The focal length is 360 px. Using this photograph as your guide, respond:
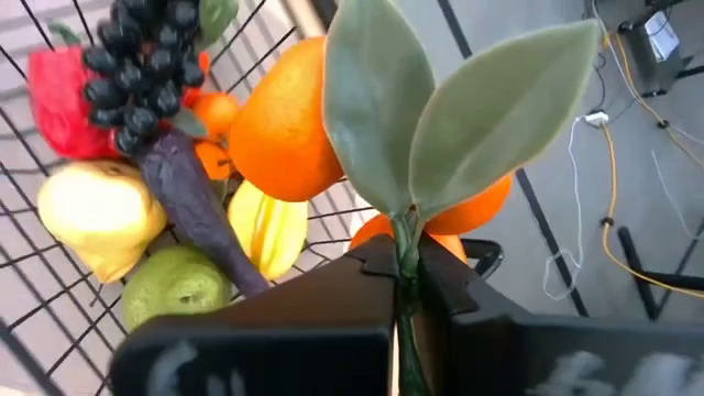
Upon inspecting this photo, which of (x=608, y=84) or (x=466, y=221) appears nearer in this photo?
(x=466, y=221)

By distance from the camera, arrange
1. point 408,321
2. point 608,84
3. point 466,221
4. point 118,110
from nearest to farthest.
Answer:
point 408,321 < point 466,221 < point 118,110 < point 608,84

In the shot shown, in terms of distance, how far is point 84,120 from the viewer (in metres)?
0.23

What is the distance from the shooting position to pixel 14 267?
0.850ft

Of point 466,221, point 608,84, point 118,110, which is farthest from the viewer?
point 608,84

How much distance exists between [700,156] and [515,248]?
220.0cm

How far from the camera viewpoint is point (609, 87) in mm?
2211

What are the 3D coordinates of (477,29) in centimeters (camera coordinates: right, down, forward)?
(61.6, -82.9, 173.0)

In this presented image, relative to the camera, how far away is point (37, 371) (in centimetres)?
26.4

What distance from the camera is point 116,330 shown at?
0.29 meters

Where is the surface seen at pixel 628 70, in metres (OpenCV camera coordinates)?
(1.828, -0.843, 2.326)

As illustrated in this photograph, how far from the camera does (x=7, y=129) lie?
0.26m

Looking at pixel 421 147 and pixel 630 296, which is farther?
pixel 630 296

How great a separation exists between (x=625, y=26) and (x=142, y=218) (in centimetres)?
308.7

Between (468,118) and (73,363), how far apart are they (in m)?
0.34

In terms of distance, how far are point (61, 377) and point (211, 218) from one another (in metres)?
0.18

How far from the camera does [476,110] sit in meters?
0.09

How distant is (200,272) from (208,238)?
0.02 meters

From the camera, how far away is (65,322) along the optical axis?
0.27m

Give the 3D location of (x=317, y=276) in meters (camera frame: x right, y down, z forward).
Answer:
(-0.006, 0.014, 0.065)

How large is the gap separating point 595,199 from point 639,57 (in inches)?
43.82

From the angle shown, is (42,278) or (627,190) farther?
(627,190)

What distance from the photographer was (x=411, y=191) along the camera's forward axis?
0.295 ft
